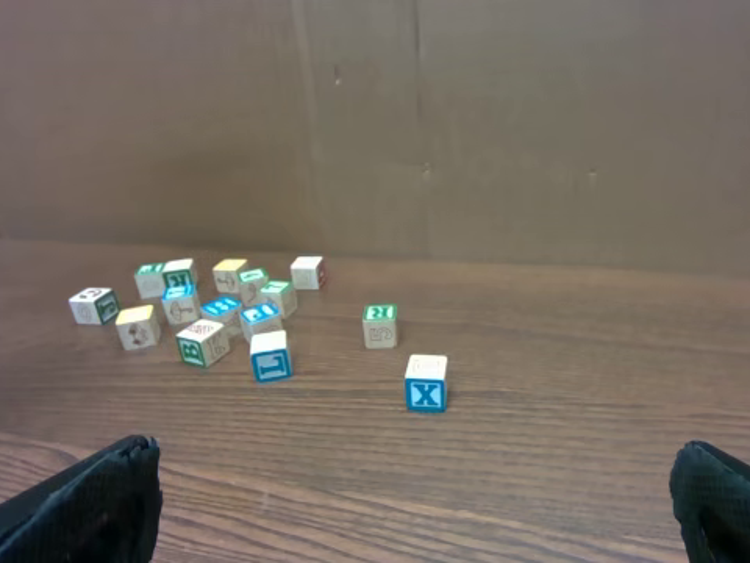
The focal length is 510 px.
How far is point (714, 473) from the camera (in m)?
0.082
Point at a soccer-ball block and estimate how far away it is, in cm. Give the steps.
Pixel: (425, 382)
Edges: (425, 355), (425, 412)
Span in the image = 412 − 355 = 57 px
Real span ≈ 4.2 cm
Depth = focal length × real span ÷ span in the image = 510 × 4.2 ÷ 57 = 37.6 cm
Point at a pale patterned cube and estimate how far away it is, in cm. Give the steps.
Pixel: (138, 322)
Edges: (134, 309), (142, 347)
Span in the image = √((142 − 134)² + (347 − 309)²) = 39 px
Real span ≈ 3.8 cm
Depth = focal length × real span ÷ span in the image = 510 × 3.8 ÷ 39 = 49.7 cm
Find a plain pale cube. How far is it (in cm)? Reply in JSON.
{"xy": [96, 302], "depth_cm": 52.5}
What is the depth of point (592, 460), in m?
0.334
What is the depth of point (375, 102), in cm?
58.9
